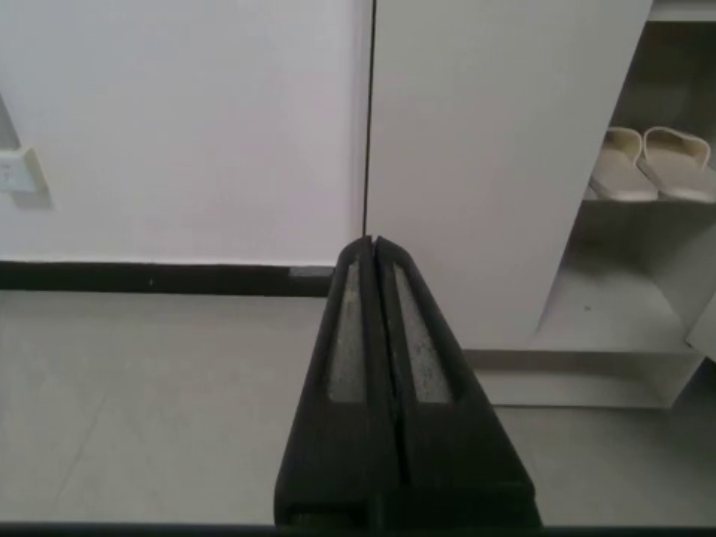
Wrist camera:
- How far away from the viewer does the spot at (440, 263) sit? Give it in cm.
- 58.9 cm
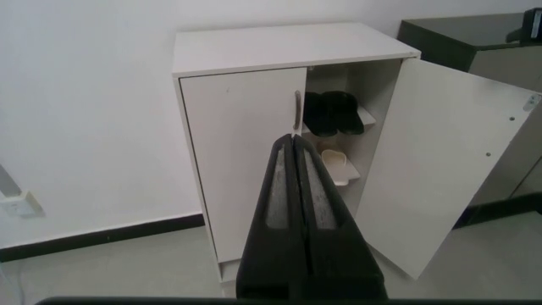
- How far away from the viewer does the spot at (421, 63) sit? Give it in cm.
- 55.4 cm
